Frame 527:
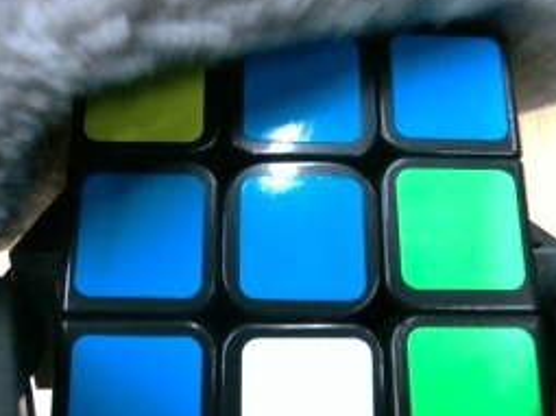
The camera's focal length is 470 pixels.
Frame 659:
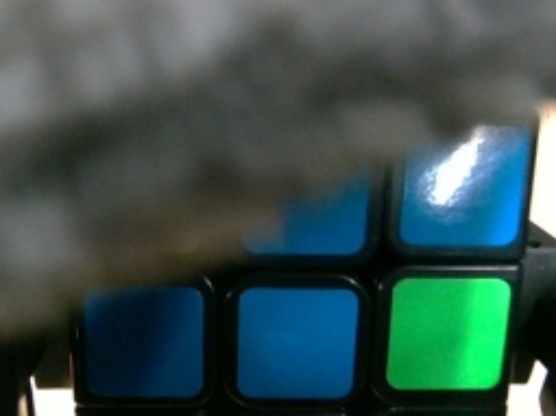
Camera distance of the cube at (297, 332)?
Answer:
69 millimetres.
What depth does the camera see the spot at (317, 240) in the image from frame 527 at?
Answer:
71 millimetres.
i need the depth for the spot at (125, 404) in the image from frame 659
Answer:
69 millimetres.
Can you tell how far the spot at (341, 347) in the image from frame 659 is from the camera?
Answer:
69 millimetres.
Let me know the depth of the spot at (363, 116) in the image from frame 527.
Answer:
75 millimetres.
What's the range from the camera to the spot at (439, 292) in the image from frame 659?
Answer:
69 millimetres.
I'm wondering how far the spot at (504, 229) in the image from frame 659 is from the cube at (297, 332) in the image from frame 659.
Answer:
32 millimetres.
